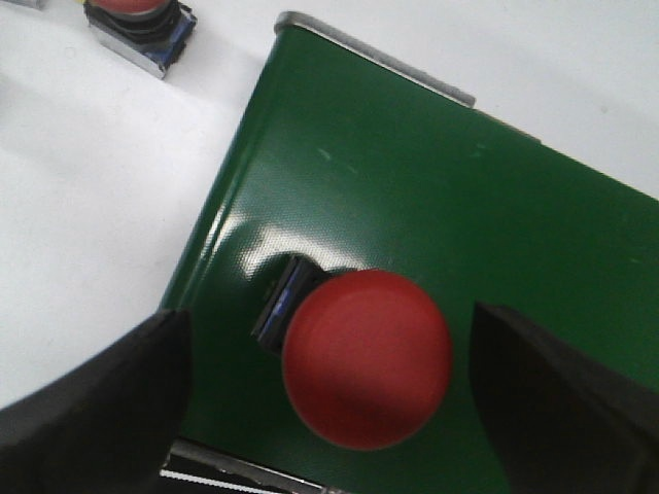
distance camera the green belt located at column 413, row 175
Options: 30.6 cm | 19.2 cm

19.2 cm

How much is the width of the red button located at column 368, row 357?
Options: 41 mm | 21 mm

41 mm

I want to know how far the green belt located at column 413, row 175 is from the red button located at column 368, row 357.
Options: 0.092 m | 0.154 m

0.092 m

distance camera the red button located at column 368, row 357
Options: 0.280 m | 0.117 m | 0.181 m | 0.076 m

0.117 m

